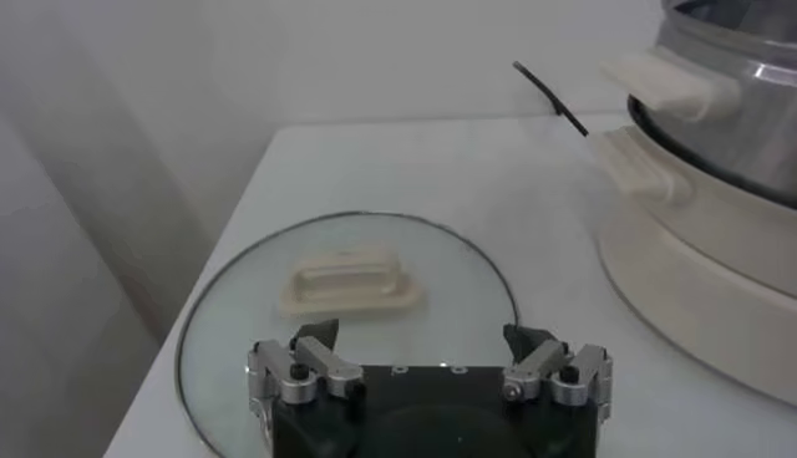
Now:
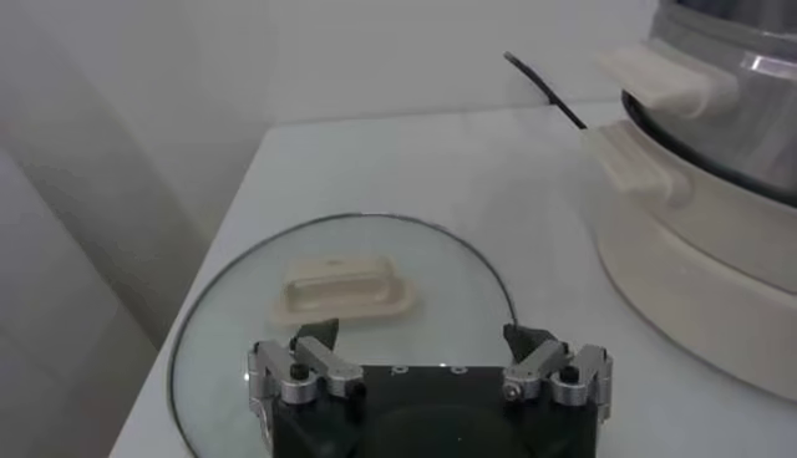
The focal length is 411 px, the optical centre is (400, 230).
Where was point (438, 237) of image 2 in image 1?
[444, 236]
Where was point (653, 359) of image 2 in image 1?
[653, 360]
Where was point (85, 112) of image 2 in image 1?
[99, 106]
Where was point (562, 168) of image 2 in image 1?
[566, 175]
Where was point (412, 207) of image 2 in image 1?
[419, 207]
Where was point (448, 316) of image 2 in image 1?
[452, 313]
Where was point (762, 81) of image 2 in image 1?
[765, 88]
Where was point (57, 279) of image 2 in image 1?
[66, 268]
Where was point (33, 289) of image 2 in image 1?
[42, 277]
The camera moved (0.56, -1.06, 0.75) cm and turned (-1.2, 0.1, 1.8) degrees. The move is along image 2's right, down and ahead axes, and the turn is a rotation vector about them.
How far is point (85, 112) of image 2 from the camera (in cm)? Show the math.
Same point in image 1: (99, 106)
Lens distortion: small
With the camera's turn undone = (99, 106) rotated by (1.2, -0.1, -1.8) degrees = (92, 106)
Disparity in x = 92 − 85 = 7 px, too small to triangulate
Depth ≈ 60.6 cm
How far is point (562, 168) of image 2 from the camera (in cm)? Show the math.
Same point in image 1: (566, 175)
Lens distortion: small
With the camera's turn undone = (566, 175) rotated by (1.2, -0.1, -1.8) degrees = (564, 161)
Disparity in y = 161 − 168 = -7 px, too small to triangulate
Depth ≈ 51.6 cm
